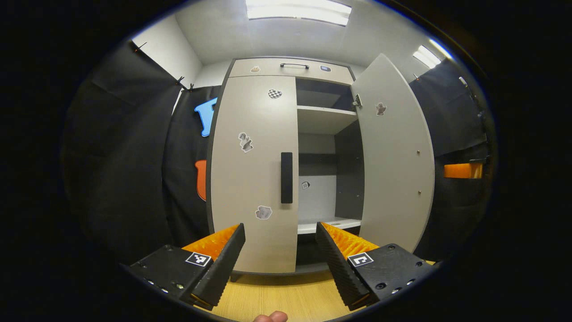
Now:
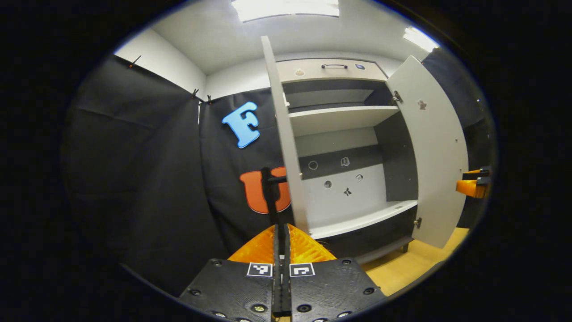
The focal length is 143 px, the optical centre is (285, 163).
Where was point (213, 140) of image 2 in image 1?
[182, 125]
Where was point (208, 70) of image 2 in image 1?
[205, 61]
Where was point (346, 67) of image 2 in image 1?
[307, 67]
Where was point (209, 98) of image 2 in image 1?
[191, 86]
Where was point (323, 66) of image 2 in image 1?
[282, 64]
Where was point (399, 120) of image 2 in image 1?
[356, 129]
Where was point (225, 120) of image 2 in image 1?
[197, 109]
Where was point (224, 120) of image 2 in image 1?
[196, 109]
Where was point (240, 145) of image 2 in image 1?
[203, 133]
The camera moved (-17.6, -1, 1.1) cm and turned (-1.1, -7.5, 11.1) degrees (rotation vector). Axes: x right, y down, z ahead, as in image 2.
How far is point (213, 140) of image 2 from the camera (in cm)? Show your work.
Match in image 1: (182, 125)
Lens distortion: too large to triangulate
Estimated depth ≈ 82.4 cm
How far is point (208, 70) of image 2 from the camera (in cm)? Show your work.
Match in image 1: (205, 61)
Lens distortion: too large to triangulate
Estimated depth ≈ 132.8 cm
